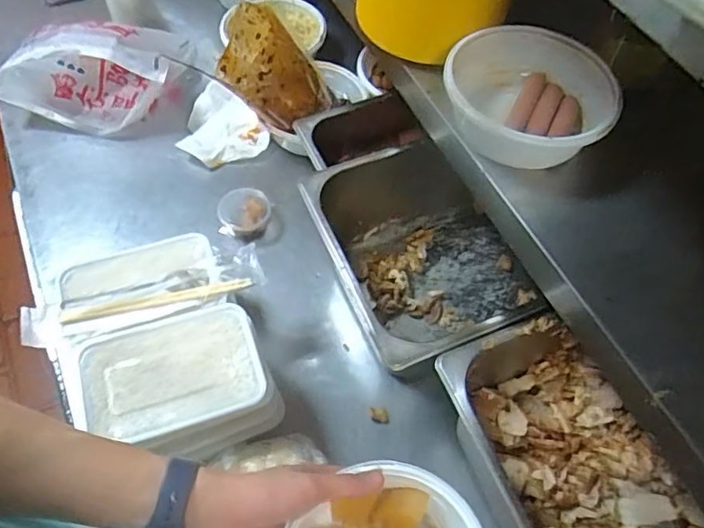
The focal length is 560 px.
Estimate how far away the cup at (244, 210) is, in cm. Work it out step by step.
Endpoints: (216, 212), (272, 212)
Physical span ≈ 7.6 cm
Apparent span = 272 − 216 = 56 px
Distance from the camera = focal length × physical span / apparent span = 560 × 7.6 / 56 = 76.0 cm
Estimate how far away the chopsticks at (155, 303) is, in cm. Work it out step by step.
Endpoints: (59, 318), (252, 283)
Physical span ≈ 20.7 cm
Apparent span = √((252 − 59)² + (318 − 283)²) = 196 px
Distance from the camera = focal length × physical span / apparent span = 560 × 20.7 / 196 = 59.1 cm
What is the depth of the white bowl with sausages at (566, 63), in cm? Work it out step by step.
Endpoints: (446, 95), (622, 95)
Physical span ≈ 17.7 cm
Apparent span = 622 − 446 = 176 px
Distance from the camera = focal length × physical span / apparent span = 560 × 17.7 / 176 = 56.3 cm
